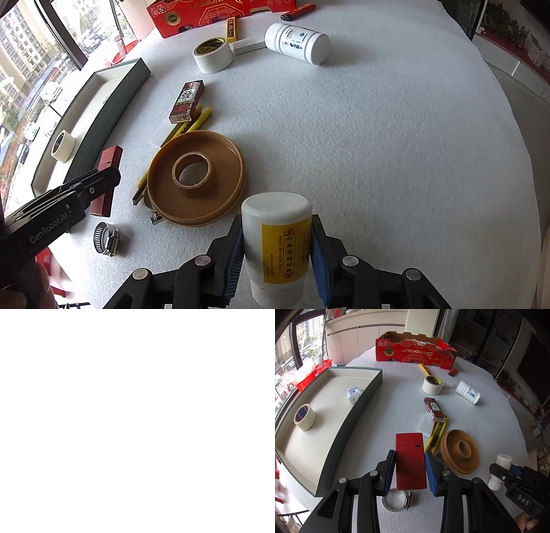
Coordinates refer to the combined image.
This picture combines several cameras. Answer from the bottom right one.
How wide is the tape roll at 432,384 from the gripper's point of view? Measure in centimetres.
4.7 cm, roughly.

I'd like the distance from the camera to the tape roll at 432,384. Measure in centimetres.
Looks like 22.6 cm.

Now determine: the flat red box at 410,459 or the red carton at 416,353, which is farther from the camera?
The red carton is deeper.

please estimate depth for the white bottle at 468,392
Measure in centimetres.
Roughly 24.3 cm.

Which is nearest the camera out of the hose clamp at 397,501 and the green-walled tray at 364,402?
That's the hose clamp.

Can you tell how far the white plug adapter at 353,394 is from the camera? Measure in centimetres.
Its depth is about 18.6 cm.

